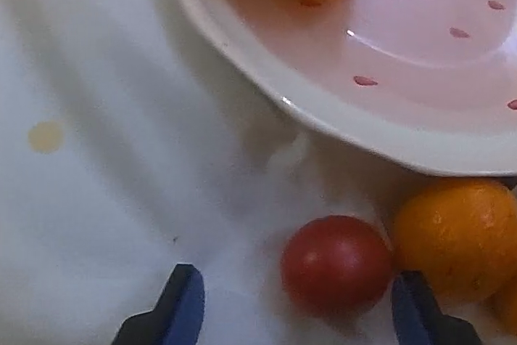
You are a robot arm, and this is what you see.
If x were measured rightward from the left edge, which of the cloth located at <38, 133> and the image centre would have the higher x, the object or the centre?
The centre.
If this photo were cropped to just its right half, would most of the plate located at <476, 60> survive the crop?
Yes.
